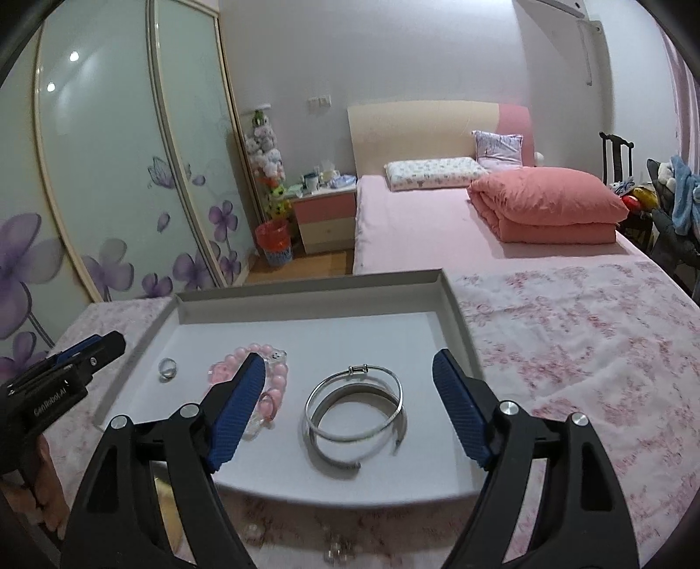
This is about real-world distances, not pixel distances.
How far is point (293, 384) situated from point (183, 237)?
55.53 inches

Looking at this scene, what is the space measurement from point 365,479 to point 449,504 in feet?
0.182

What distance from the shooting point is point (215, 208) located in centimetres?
153.9

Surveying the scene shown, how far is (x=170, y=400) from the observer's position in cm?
20.2

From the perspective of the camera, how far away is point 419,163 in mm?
1702

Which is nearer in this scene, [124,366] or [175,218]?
[124,366]

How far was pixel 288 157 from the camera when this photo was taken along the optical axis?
1.927 meters

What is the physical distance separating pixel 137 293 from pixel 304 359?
112.8 cm

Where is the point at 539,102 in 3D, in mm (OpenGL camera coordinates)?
(1586, 1521, -1432)

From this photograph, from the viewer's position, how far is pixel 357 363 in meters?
0.221

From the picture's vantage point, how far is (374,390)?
187 millimetres

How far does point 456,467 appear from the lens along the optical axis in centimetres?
13.2

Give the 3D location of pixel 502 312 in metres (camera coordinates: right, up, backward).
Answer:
(0.152, -0.028, -0.239)

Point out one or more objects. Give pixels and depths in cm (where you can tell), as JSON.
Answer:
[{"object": "thin silver bangle", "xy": [362, 371]}, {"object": "grey tray", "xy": [306, 284], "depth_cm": 28.3}, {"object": "floral tablecloth", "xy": [568, 349], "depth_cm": 18.0}, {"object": "small silver ring", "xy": [168, 368]}, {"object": "pink bead bracelet", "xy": [281, 377]}, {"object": "open silver cuff", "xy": [331, 457], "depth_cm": 15.1}]

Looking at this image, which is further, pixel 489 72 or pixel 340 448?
pixel 489 72

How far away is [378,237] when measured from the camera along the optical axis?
3.627ft

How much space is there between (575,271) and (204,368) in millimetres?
458
